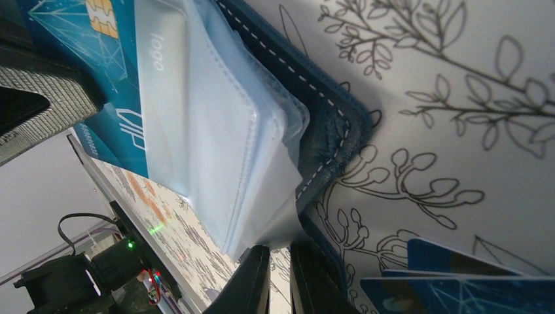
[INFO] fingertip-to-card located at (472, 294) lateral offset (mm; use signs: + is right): 37
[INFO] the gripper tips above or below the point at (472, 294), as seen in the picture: above
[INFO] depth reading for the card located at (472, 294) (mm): 54
